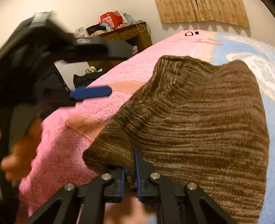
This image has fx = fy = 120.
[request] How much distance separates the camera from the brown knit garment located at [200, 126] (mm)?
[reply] 105mm
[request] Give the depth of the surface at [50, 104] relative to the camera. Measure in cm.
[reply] 11.9cm
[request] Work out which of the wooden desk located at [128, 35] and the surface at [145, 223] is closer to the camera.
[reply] the surface at [145, 223]
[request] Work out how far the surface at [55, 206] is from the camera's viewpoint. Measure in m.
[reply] 0.038m
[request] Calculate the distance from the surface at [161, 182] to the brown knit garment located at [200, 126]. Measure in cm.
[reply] 6.7cm
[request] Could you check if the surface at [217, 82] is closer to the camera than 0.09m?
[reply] no
